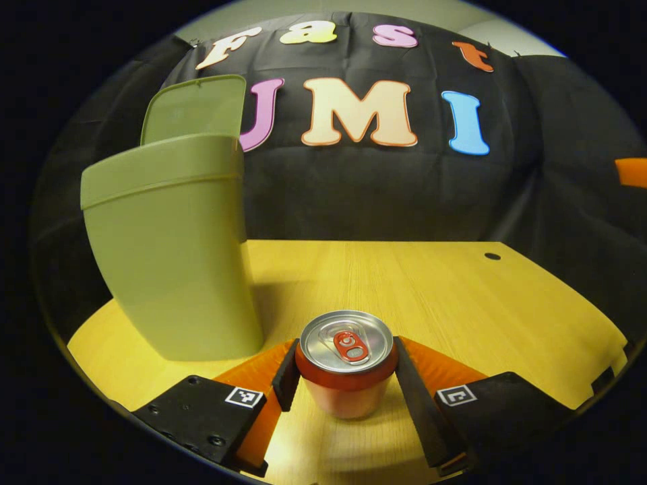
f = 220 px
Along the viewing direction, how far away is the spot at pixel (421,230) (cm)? Roughly 65.9 cm.
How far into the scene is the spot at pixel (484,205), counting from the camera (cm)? About 56.9 cm.
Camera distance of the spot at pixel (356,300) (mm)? The depth is 384 mm.
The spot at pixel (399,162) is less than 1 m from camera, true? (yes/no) yes
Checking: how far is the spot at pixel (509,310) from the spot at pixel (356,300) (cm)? That's roughly 31.6 cm.
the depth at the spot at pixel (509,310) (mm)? That's 283 mm.
